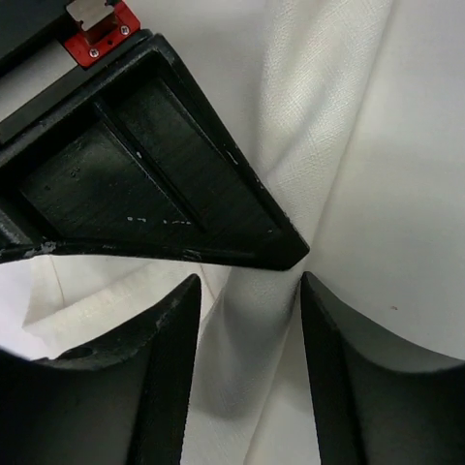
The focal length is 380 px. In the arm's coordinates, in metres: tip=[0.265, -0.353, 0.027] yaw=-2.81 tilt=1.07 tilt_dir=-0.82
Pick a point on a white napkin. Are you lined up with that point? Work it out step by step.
White napkin: at (325, 116)
Going straight down, the gripper lands at: (248, 281)
Error right in the image ≈ 0.031 m
Error up in the image ≈ 0.060 m
Image right, in the arm's axes = (cos(yaw), sin(yaw)) = (cos(-2.81), sin(-2.81)) = (-0.946, -0.326)
Image up, in the arm's axes = (-sin(yaw), cos(yaw)) = (0.326, -0.946)
Move = error right · image right + error up · image up = 0.031 · (-0.946, -0.326) + 0.060 · (0.326, -0.946) = (-0.010, -0.067) m
New position = tip + move = (0.265, -0.353) + (-0.010, -0.067) = (0.255, -0.420) m
Distance to move = √((-0.010)² + (-0.067)²) = 0.068 m
Lined up (within 0.02 m)? 0.068 ≥ 0.02, so no
